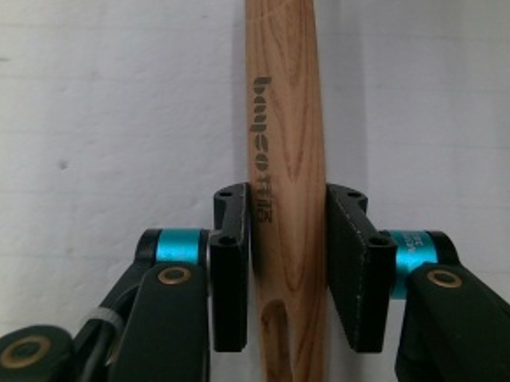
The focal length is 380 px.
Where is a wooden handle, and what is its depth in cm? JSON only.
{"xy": [284, 116], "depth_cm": 8.8}
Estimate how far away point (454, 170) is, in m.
0.12
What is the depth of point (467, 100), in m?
0.12
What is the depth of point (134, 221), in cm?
11.7
